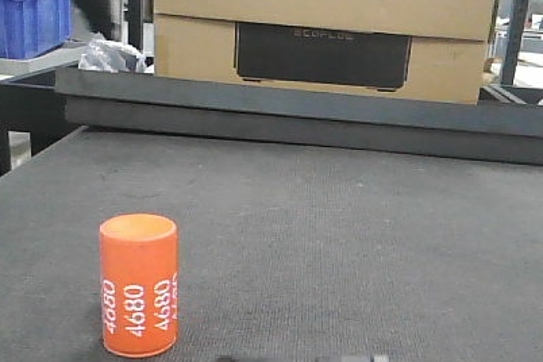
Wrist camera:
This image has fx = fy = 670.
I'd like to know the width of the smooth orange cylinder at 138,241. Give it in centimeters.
I'd put it at 4.4 cm.
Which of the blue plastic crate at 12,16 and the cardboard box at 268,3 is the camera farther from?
My answer is the blue plastic crate.
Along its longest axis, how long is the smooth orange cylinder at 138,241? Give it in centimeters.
Around 8.8 cm, longest side.
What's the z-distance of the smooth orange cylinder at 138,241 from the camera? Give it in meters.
Close to 0.389 m.
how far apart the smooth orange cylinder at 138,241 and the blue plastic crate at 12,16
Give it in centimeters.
Close to 125.4 cm.
